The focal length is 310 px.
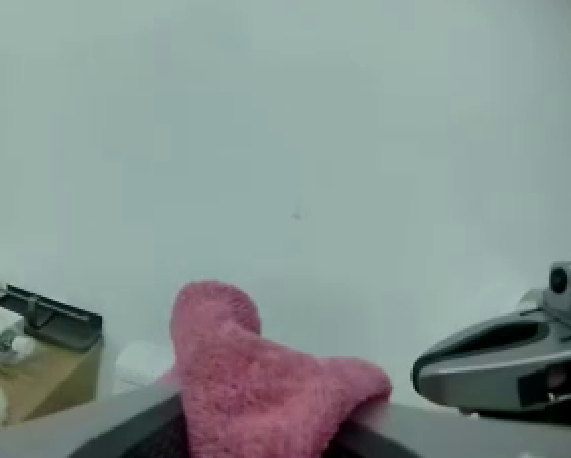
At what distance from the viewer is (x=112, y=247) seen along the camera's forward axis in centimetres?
62.8

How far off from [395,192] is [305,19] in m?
0.479

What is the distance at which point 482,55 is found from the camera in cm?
78.7

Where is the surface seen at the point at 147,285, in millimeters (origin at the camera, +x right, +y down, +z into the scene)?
(-314, 135, 649)

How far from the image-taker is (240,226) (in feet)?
2.238

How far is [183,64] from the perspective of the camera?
2.080 ft

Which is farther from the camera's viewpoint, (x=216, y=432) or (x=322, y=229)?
(x=322, y=229)

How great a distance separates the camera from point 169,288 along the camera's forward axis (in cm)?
66.0

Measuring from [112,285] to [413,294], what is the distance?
745 millimetres

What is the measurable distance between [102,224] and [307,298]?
0.513 metres

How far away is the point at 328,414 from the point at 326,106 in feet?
2.361

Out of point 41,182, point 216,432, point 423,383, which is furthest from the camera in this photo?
point 41,182

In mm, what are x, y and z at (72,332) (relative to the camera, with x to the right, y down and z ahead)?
(-479, 247, 574)

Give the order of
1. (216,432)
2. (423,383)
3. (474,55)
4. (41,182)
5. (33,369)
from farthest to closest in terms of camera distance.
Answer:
(474,55), (41,182), (33,369), (423,383), (216,432)

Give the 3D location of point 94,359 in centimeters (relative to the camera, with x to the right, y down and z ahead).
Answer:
(-42.9, 31.0, 58.7)

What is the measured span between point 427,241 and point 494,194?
0.261 meters

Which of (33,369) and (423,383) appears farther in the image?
(33,369)

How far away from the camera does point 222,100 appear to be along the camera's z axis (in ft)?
2.153

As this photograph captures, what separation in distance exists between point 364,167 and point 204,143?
1.245ft

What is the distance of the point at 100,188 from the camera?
2.013 ft

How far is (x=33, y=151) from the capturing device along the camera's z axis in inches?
22.54

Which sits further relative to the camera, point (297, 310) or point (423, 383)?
point (297, 310)

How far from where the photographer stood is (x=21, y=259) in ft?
1.906
